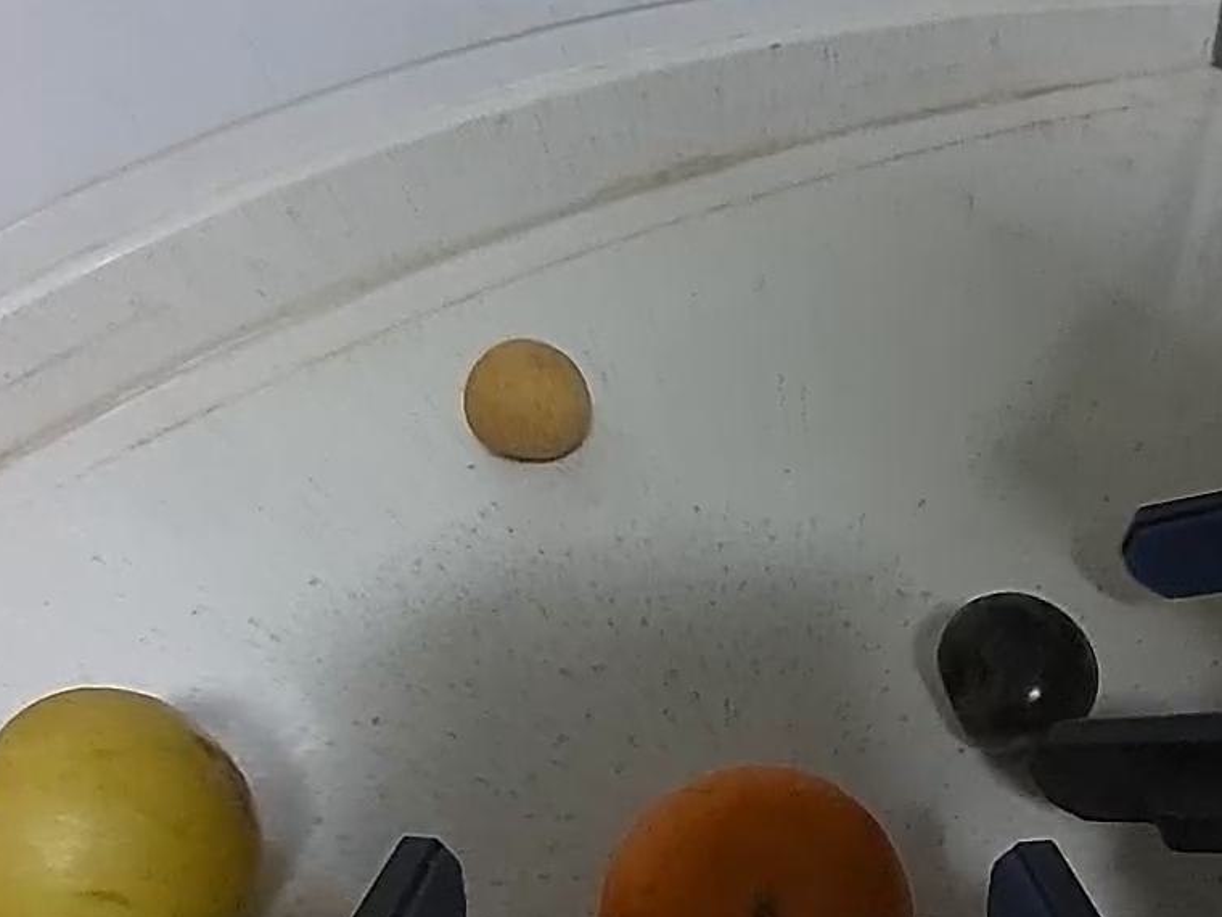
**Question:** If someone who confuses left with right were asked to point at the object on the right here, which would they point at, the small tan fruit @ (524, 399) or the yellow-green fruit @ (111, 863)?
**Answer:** the yellow-green fruit

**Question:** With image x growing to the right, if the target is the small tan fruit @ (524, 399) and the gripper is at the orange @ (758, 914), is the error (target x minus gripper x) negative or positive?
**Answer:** negative

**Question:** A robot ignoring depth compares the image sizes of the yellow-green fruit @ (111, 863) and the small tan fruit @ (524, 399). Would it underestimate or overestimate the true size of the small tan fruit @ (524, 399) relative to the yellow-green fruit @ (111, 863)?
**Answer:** underestimate

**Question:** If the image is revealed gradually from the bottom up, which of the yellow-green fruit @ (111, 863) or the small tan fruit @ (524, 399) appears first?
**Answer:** the yellow-green fruit

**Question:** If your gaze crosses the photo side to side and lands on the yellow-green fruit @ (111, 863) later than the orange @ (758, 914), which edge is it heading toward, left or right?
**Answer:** left

